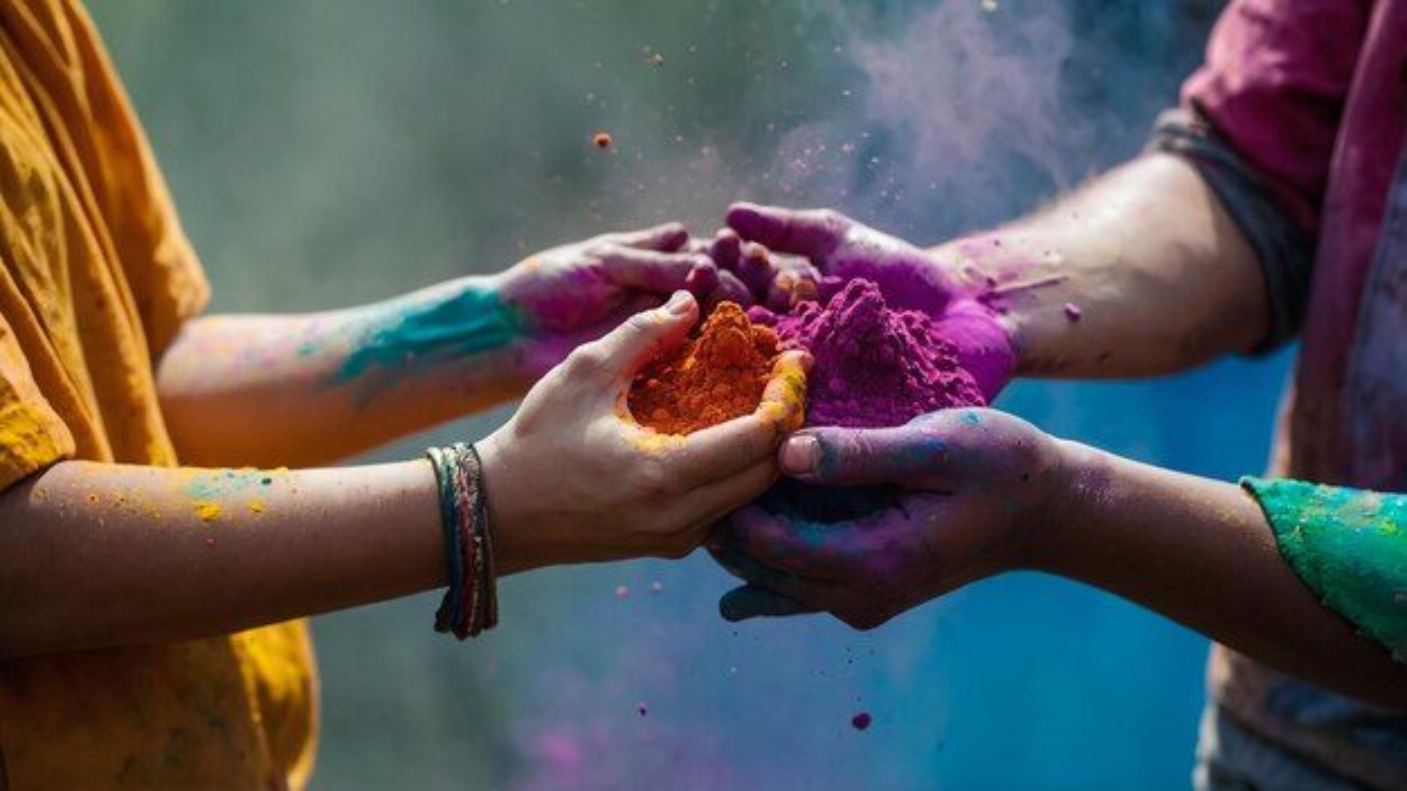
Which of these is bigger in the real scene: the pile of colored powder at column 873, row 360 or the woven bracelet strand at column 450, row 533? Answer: pile of colored powder
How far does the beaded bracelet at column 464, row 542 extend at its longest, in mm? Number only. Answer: 67
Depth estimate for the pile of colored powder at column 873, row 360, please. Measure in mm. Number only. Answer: 791
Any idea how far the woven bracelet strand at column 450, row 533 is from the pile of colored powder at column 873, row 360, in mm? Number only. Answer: 165
